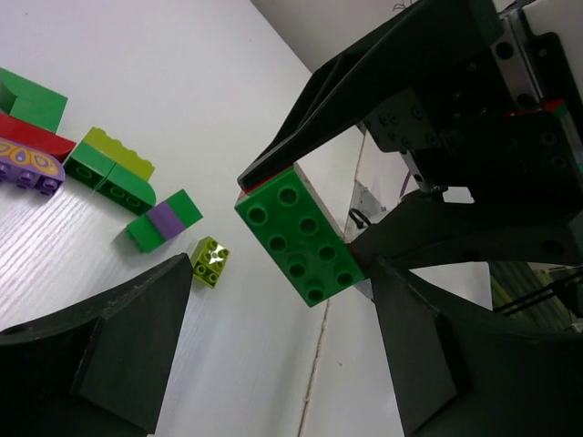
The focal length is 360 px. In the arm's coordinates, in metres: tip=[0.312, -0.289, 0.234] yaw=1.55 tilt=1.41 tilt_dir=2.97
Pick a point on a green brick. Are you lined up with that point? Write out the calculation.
Green brick: pixel (280, 211)
Spot straight below the gripper: (108, 334)
Gap right in the image ≈ 0.000 m
Gap up in the image ≈ 0.024 m
Image right, in the arm's axes = (cos(yaw), sin(yaw)) = (cos(1.55), sin(1.55)) = (0.021, 1.000)
Image up, in the arm's axes = (-sin(yaw), cos(yaw)) = (-1.000, 0.021)
Move = gap right × image right + gap up × image up = 0.000 × (0.021, 1.000) + 0.024 × (-1.000, 0.021) = (-0.024, 0.001) m
New position = tip + move = (0.312, -0.289) + (-0.024, 0.001) = (0.288, -0.288) m
Length of the move = √((-0.024)² + 0.001²) = 0.024 m
Lined up (within 0.02 m)? 0.024 ≥ 0.02, so no
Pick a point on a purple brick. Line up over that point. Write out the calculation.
Purple brick: pixel (168, 225)
Spot straight below the gripper: (108, 334)
Gap right in the image ≈ 0.017 m
Gap up in the image ≈ 0.090 m
Image right, in the arm's axes = (cos(yaw), sin(yaw)) = (cos(1.55), sin(1.55)) = (0.021, 1.000)
Image up, in the arm's axes = (-sin(yaw), cos(yaw)) = (-1.000, 0.021)
Move = gap right × image right + gap up × image up = 0.017 × (0.021, 1.000) + 0.090 × (-1.000, 0.021) = (-0.090, 0.019) m
New position = tip + move = (0.312, -0.289) + (-0.090, 0.019) = (0.222, -0.270) m
Length of the move = √((-0.090)² + 0.019²) = 0.092 m
Lined up already (within 0.02 m)? 0.092 ≥ 0.02, so no
